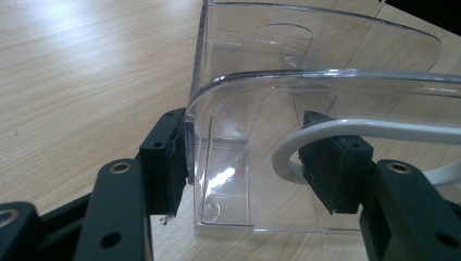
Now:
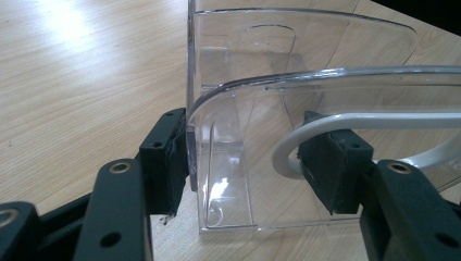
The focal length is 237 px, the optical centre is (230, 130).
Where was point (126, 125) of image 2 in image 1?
[134, 116]
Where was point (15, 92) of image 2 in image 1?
[20, 80]
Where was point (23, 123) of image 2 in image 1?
[29, 112]
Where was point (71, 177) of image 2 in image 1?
[79, 168]
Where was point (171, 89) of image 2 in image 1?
[178, 82]
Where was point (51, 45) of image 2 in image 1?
[55, 33]
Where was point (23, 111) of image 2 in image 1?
[29, 99]
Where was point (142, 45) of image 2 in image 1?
[149, 36]
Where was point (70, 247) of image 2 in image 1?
on the gripper
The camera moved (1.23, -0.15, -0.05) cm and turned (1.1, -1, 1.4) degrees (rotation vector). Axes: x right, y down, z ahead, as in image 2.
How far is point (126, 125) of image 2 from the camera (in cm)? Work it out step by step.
In image 1: (134, 116)
Lens distortion: small
With the camera's turn undone = (134, 116) rotated by (-1.1, 1, -1.4) degrees = (139, 123)
Disparity in x = 139 − 126 = 13 px
Pixels from centre = 139 − 230 = -91 px
Depth = (focal length × move right − pixels from centre × move ahead) ÷ disparity = (237 × 1.23 − (-91) × (-0.05)) ÷ 13 = (291.51 − 4.55) ÷ 13 = 286.96 ÷ 13 = 22.1 cm
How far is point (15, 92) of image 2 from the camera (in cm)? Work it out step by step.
In image 1: (20, 80)
Lens distortion: small
With the camera's turn undone = (20, 80) rotated by (-1.1, 1, -1.4) degrees = (27, 90)
Disparity in x = 27 − 15 = 12 px
Pixels from centre = 27 − 230 = -203 px
Depth = (focal length × move right − pixels from centre × move ahead) ÷ disparity = (237 × 1.23 − (-203) × (-0.05)) ÷ 12 = (291.51 − 10.15) ÷ 12 = 281.36 ÷ 12 = 23.4 cm
